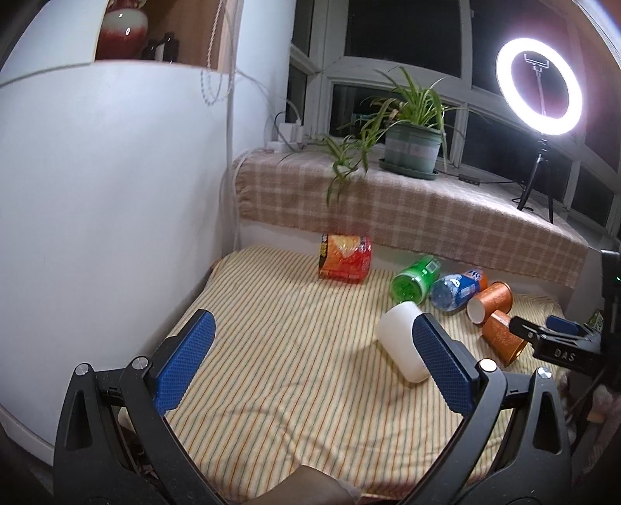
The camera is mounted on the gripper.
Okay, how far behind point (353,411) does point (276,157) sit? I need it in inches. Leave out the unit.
11.4
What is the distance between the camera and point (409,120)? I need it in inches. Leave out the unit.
17.1
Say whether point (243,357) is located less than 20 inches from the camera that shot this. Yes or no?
Yes
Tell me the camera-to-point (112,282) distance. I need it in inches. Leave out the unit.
10.0
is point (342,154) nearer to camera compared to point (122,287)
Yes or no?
No
